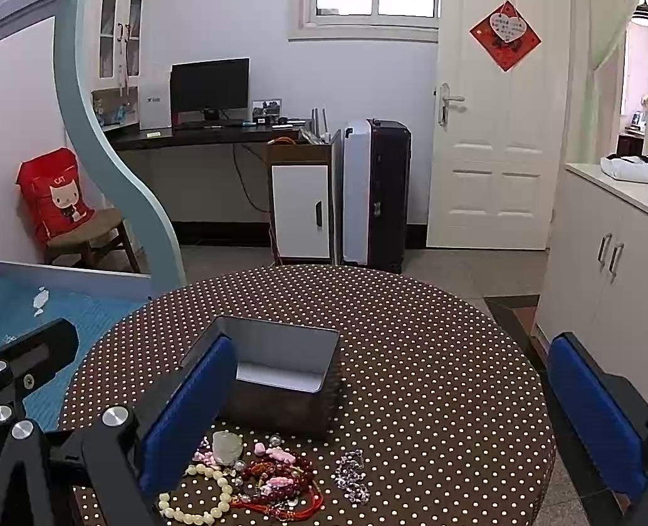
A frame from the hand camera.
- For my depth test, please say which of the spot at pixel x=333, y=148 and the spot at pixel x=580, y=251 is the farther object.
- the spot at pixel x=333, y=148
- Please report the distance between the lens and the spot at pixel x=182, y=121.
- around 2230mm
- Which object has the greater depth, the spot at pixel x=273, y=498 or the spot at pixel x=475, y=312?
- the spot at pixel x=475, y=312
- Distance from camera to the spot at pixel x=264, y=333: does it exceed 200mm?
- yes
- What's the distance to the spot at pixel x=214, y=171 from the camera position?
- around 2432mm
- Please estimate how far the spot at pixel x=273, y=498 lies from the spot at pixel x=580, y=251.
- around 1236mm
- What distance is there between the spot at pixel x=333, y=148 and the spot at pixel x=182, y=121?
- around 1161mm
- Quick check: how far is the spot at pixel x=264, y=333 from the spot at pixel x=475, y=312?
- around 300mm
